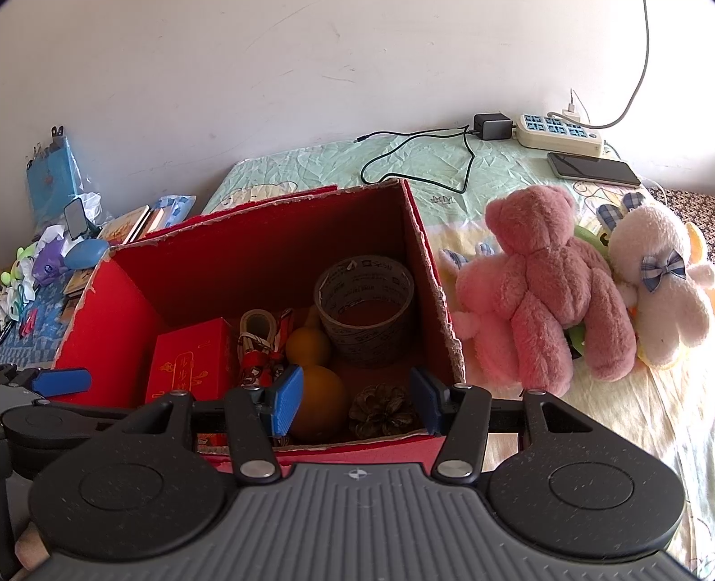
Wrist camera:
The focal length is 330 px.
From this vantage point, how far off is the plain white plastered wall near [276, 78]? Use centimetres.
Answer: 51.0
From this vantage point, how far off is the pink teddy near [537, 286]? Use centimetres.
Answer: 20.2
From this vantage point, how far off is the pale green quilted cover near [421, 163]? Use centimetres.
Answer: 49.7
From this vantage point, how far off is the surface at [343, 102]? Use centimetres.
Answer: 54.8
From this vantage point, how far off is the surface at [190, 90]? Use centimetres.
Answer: 51.1
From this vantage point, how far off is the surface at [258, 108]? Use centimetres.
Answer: 55.3
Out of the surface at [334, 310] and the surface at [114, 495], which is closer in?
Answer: surface at [114, 495]
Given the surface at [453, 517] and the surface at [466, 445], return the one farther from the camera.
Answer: surface at [466, 445]
